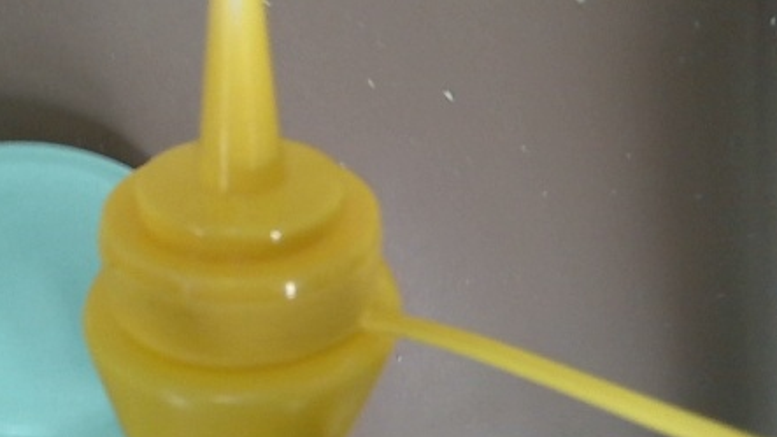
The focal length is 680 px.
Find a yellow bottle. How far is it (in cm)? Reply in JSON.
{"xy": [241, 276], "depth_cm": 14.5}
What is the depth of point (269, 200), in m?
0.176
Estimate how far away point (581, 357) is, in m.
0.491
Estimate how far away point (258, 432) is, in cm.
13.4
